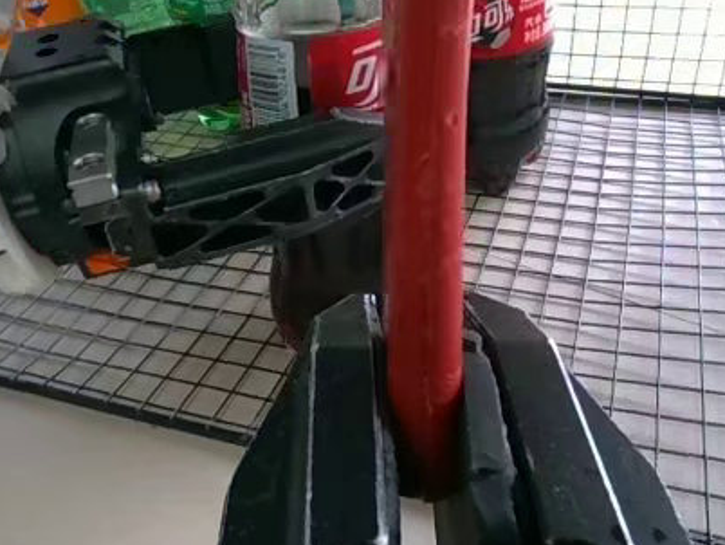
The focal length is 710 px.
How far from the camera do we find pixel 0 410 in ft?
0.748

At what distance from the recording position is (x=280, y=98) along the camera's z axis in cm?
17.5

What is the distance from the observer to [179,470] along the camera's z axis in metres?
0.206

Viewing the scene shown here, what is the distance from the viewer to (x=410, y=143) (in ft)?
0.203

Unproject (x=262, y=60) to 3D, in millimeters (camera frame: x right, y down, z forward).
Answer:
(-25, -52, 174)

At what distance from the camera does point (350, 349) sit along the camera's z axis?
0.078m

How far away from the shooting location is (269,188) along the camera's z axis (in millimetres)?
158

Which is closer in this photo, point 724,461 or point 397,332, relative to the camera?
point 397,332

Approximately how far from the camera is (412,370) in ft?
0.219

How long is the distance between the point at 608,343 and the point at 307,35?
0.138m

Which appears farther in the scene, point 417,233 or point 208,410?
point 208,410

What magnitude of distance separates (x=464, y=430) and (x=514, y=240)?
22.1 cm

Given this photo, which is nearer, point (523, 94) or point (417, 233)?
point (417, 233)

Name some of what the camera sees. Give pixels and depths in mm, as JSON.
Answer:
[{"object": "red handle", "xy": [431, 143], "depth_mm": 62}]

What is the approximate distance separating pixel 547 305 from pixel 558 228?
48 millimetres

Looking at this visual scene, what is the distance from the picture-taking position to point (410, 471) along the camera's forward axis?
0.232 ft

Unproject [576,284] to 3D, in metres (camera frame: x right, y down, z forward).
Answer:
(0.076, 0.004, 0.258)

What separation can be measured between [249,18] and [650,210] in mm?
190
